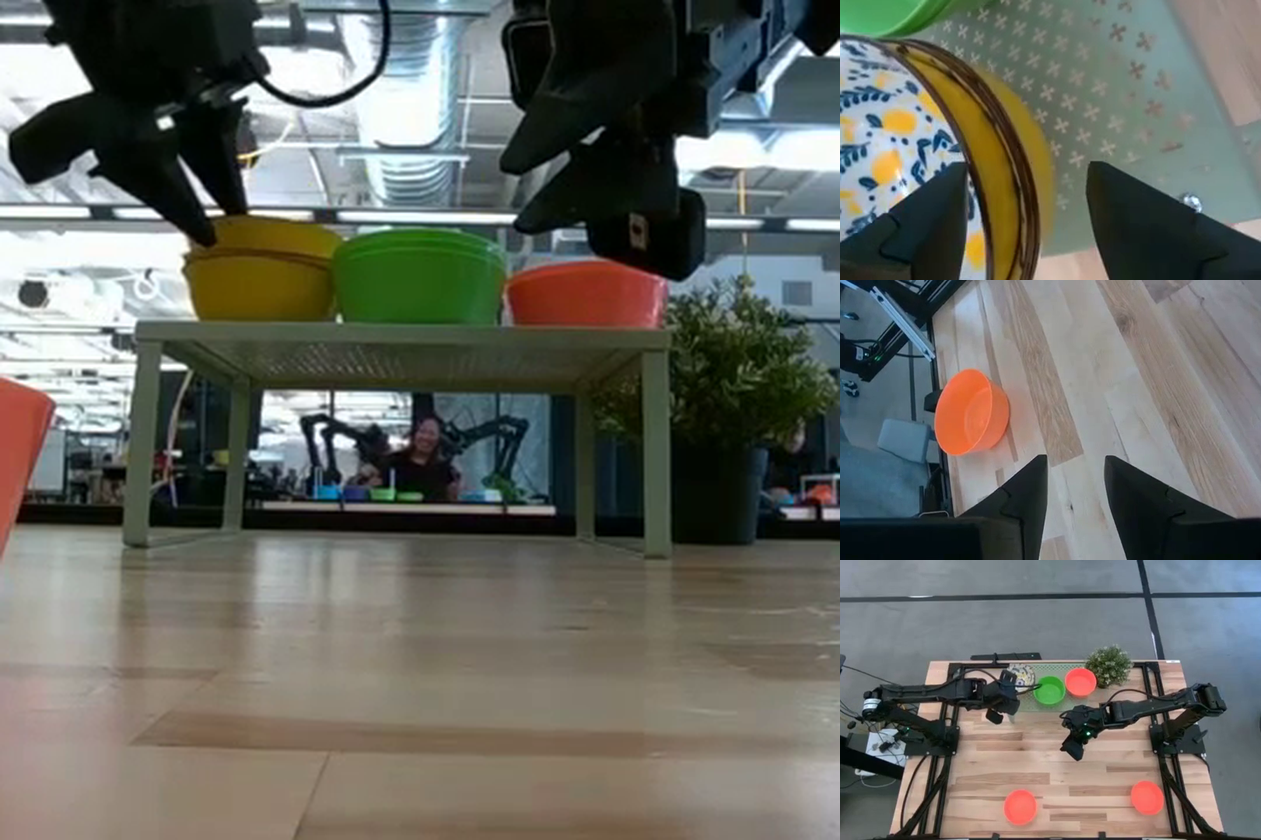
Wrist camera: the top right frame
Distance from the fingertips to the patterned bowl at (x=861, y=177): 10.6cm.
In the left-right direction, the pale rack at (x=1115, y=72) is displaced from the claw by 3.8cm right.
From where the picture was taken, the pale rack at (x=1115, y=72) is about 15.9cm away.
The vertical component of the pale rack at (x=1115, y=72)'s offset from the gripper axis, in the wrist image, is 1.6cm up.
